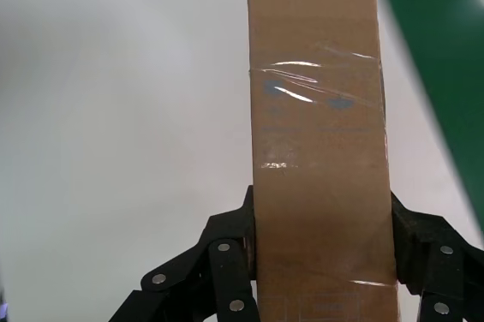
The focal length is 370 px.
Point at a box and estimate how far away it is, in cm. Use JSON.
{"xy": [326, 269], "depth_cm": 13.9}
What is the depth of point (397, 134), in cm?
50.8
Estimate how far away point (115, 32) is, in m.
0.483
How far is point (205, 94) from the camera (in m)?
0.481
